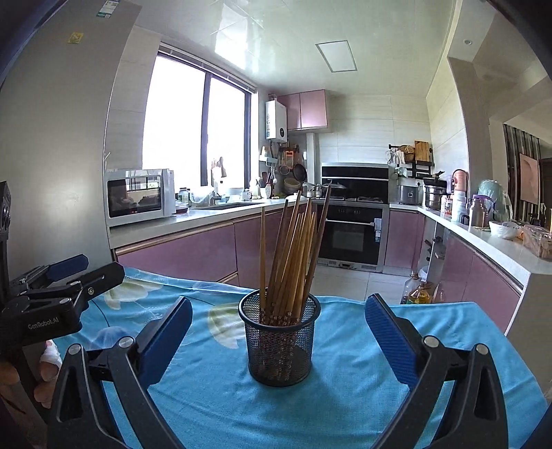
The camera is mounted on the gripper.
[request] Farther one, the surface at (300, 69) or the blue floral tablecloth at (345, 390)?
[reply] the surface at (300, 69)
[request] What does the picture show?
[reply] A black mesh holder full of chopsticks stands on a blue tablecloth in a kitchen, with gripper fingers in the foreground.
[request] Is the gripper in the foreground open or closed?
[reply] It is open.
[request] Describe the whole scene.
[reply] A table with a blue patterned cloth holds a black mesh container of brown wooden chopsticks, with black and blue gripper fingers on either side. Behind it is a kitchen with pinkish-purple cabinets, pale counters, a microwave, a built-in oven and a bright window. Part of another similar gripper and a hand are visible at the left edge.
